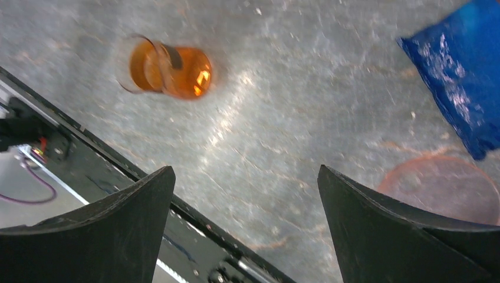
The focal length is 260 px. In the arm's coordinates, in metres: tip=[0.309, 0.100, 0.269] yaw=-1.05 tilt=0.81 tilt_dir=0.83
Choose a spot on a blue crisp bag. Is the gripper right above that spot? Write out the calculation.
Blue crisp bag: at (452, 51)
Going straight down, the gripper lands at: (297, 133)
Error right in the picture ≈ 0.178 m
Error up in the picture ≈ 0.100 m
Picture right, in the arm's axes = (cos(yaw), sin(yaw)) = (cos(-1.05), sin(-1.05)) = (0.498, -0.867)
Picture up, in the arm's axes = (-sin(yaw), cos(yaw)) = (0.867, 0.498)
Move = error right × picture right + error up × picture up = 0.178 × (0.498, -0.867) + 0.100 × (0.867, 0.498) = (0.175, -0.105) m
New position = tip + move = (0.309, 0.100) + (0.175, -0.105) = (0.484, -0.005) m
Distance to move = √(0.175² + (-0.105)²) = 0.204 m
Lined up (within 0.02 m)? 0.204 ≥ 0.02, so no
